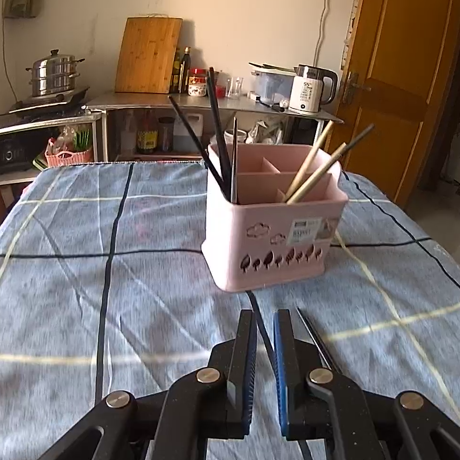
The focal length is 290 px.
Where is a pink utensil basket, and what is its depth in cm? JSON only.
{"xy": [262, 241], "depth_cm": 30.8}
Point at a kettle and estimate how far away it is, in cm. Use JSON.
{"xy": [307, 99], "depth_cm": 123.3}
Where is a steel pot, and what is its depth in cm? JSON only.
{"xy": [53, 75], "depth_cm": 89.5}
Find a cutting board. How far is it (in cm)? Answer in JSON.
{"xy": [151, 39], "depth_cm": 117.1}
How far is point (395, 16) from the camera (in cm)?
111.5
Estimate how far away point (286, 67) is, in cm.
151.4
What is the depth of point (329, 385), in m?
0.074
